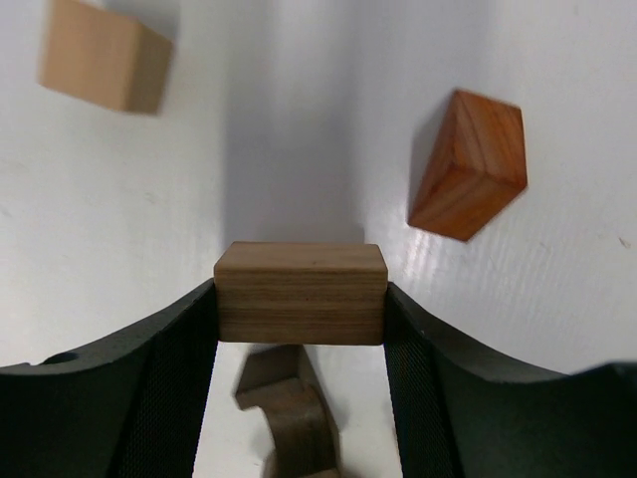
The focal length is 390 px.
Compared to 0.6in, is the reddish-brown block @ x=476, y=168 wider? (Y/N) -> Y
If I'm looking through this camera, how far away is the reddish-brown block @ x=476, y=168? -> Around 5in
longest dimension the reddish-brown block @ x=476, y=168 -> Around 2in
